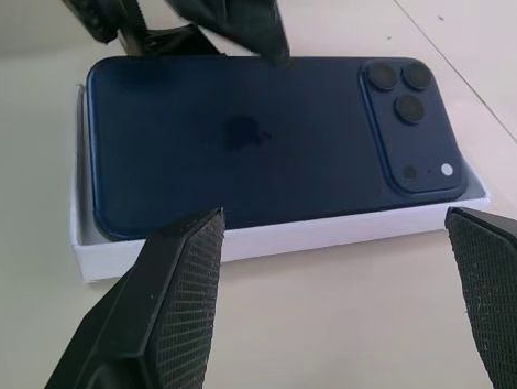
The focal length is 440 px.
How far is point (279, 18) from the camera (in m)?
0.13
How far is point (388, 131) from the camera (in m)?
0.19
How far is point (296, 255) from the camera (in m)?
0.18
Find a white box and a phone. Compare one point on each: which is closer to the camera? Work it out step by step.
White box: pixel (103, 259), depth ≈ 14.6 cm
Phone: pixel (381, 137), depth ≈ 19.0 cm
Depths: 14.6 < 19.0
Closer to the camera: white box
